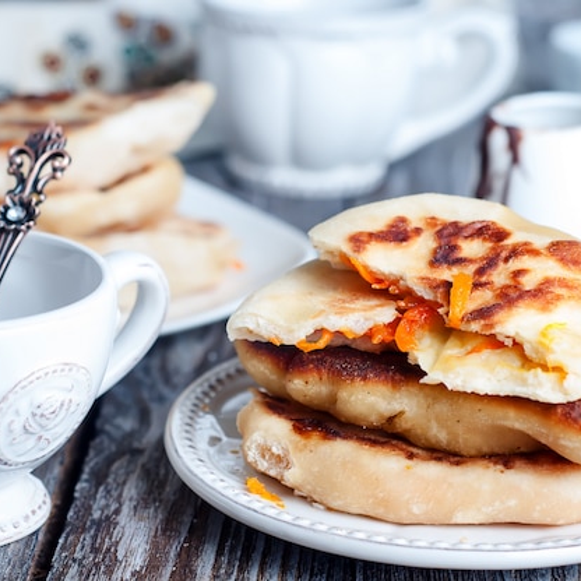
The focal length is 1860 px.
A string stretched from the ornate silver teaspoon located at (21, 206) to the pedestal cup base located at (307, 179) would measure 29.7 cm.
In this photo, of the pedestal cup base located at (307, 179) and the ornate silver teaspoon, the more distant one is the pedestal cup base.
The photo places the point at (376, 74) at a depth of 78.5 cm.
Of the pair the point at (321, 101) and the point at (577, 467), the one farther out is the point at (321, 101).
The camera sees the point at (527, 317) at a depth of 48.4 cm.
Measured point to point, the point at (376, 74) and the point at (577, 467) are 32.6 cm apart.
